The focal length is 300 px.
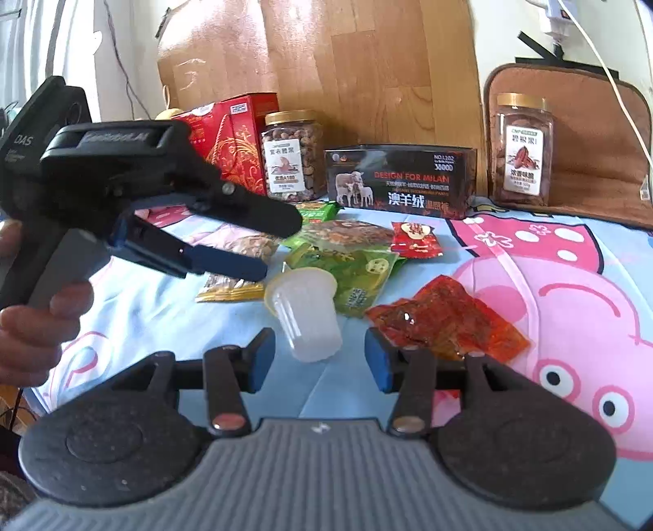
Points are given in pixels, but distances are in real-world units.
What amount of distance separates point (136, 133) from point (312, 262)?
0.18m

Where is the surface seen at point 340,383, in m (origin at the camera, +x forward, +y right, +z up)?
(0.149, 0.012, -0.065)

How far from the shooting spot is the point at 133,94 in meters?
0.66

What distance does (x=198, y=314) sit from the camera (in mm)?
221

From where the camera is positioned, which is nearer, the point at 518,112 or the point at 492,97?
the point at 518,112

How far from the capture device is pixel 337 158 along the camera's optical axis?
1.320 feet

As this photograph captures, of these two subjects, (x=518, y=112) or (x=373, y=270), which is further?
(x=518, y=112)

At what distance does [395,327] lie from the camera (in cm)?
17.5

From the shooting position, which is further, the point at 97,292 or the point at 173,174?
the point at 97,292

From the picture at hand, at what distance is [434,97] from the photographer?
449 mm

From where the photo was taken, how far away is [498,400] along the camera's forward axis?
0.06 meters

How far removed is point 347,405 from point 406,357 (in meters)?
0.06

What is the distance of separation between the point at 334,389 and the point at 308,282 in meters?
0.06

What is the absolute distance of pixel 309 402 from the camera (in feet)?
0.46

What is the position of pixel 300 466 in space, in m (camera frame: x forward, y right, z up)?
(0.044, -0.003, -0.036)

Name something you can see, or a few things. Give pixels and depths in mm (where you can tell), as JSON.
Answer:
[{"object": "red box", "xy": [233, 142], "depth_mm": 494}, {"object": "small red packet", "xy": [416, 240], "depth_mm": 263}, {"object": "red spicy strip pack", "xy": [447, 321], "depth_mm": 168}, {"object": "green pack", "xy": [351, 273], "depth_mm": 232}, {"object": "brown cushion", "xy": [592, 142]}, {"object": "nut jar", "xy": [294, 155], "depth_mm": 458}]

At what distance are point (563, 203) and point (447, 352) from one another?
0.40 m

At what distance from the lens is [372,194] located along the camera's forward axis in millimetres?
393
